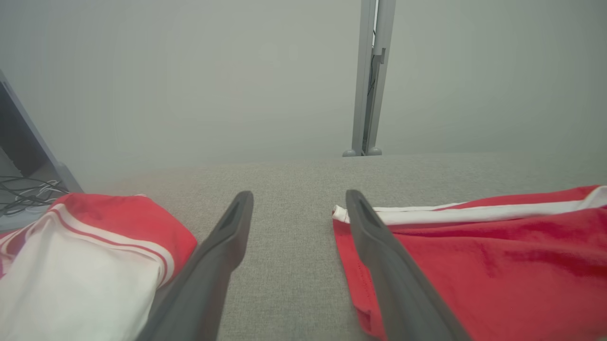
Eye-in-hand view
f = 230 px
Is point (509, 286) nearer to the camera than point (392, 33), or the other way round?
Point (509, 286)
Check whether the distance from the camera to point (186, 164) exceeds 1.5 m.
No
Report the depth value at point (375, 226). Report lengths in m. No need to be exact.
Approximately 0.08 m
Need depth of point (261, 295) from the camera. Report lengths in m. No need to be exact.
Approximately 0.19 m
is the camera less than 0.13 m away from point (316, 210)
No
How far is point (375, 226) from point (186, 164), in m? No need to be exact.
Approximately 0.76 m
